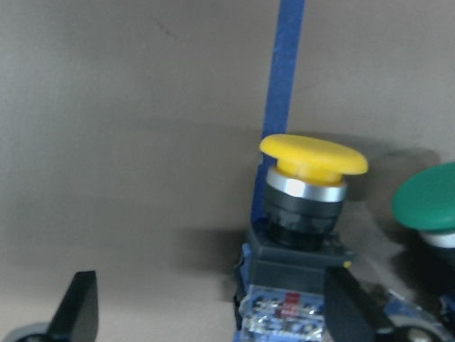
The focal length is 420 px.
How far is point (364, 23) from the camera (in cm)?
17.4
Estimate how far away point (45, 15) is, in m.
0.18
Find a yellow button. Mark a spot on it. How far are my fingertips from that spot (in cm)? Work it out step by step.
Where the fingertips would meet: at (207, 283), depth: about 16.0 cm
Yellow button: at (313, 161), depth: about 14.8 cm
Forward = object depth - fingertip depth = 14.8 - 16.0 = -1.2 cm
Right of the fingertips: about 3.7 cm
Down from the fingertips: about -4.8 cm
Distance = sqrt(forward^2 + right^2 + down^2) = sqrt((-1.2)^2 + 3.7^2 + (-4.8)^2) = 6.2 cm
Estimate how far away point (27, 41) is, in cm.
18.0
